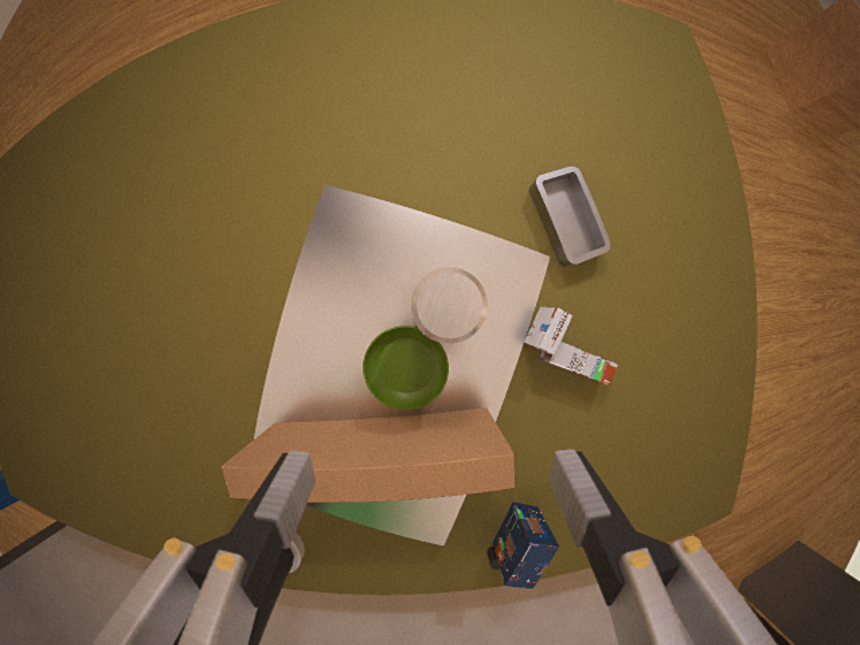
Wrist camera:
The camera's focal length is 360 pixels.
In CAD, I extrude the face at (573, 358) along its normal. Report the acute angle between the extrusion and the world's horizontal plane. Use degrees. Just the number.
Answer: 90
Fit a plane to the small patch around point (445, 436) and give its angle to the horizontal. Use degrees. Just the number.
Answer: 90
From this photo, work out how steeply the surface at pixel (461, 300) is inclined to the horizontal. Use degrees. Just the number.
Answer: 0
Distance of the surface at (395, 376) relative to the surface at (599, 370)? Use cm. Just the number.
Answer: 21.8
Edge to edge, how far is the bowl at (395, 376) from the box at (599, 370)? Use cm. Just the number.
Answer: 10.2
